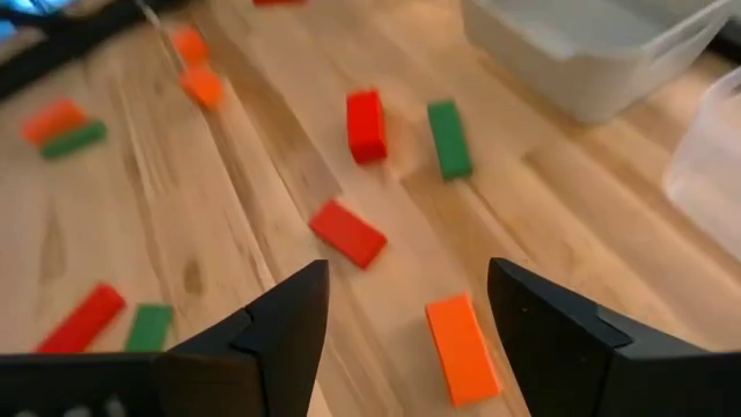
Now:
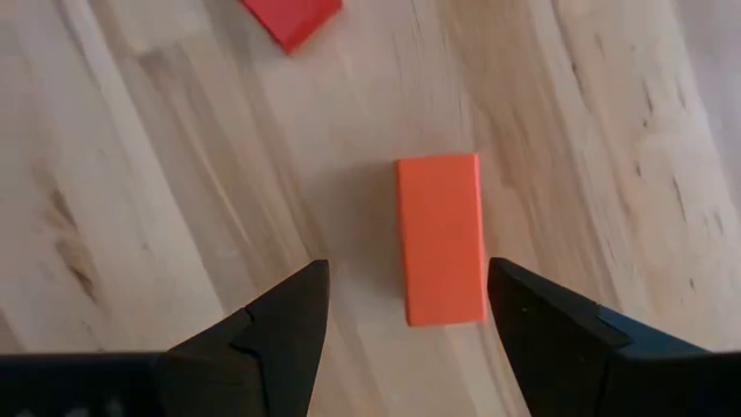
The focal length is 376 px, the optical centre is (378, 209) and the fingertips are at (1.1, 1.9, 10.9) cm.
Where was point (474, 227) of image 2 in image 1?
[475, 334]
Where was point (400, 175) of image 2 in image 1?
[428, 313]
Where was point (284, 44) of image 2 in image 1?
[361, 264]
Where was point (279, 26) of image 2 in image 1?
[358, 255]
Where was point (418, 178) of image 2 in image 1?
[438, 313]
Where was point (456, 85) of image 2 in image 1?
[457, 266]
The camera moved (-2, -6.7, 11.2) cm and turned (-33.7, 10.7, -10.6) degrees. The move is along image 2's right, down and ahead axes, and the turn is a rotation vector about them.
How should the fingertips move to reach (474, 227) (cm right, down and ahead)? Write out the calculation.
Same point in image 1: (475, 334)
Lens distortion: small
Corrected for the turn = (475, 334) rotated by (33.7, -10.7, 10.6) degrees = (397, 115)
Parallax in y = 115 - 227 = -112 px
Pixels from centre = 115 - 209 = -94 px
Depth = (focal length · move down - pixels from centre · move ahead) / parallax = (376 · (-6.7) - (-94) · 11.2) / (-112) = (-2519.2 - (-1052.8)) / (-112) = -1466.4 / (-112) = 13.1 cm
Right of the camera = (x - centre x) · depth / focal length = (474 - 378) · 13.1 / 376 = 3.3 cm
Down from the camera = (y - centre y) · depth / focal length = (227 - 209) · 13.1 / 376 = 0.6 cm
Offset = (right, down, depth) - fingertips = (3.3, 0.6, 13.1) - (1.1, 1.9, 10.9) = (2.2, -1.3, 2.2) cm
Would the fingertips close on that exact spot? no
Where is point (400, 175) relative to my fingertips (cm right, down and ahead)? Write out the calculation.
Same point in image 1: (428, 313)
Lens distortion: small
Corrected for the turn = (428, 313) rotated by (33.7, -10.7, 10.6) degrees = (357, 87)
Parallax in y = 87 - 175 = -88 px
Pixels from centre = 87 - 209 = -122 px
Depth = (focal length · move down - pixels from centre · move ahead) / parallax = (376 · (-6.7) - (-122) · 11.2) / (-88) = (-2519.2 - (-1366.4)) / (-88) = -1152.8 / (-88) = 13.1 cm
Right of the camera = (x - centre x) · depth / focal length = (400 - 378) · 13.1 / 376 = 0.8 cm
Down from the camera = (y - centre y) · depth / focal length = (175 - 209) · 13.1 / 376 = -1.2 cm
Offset = (right, down, depth) - fingertips = (0.8, -1.2, 13.1) - (1.1, 1.9, 10.9) = (-0.3, -3.1, 2.2) cm
Would the fingertips close on that exact spot? no
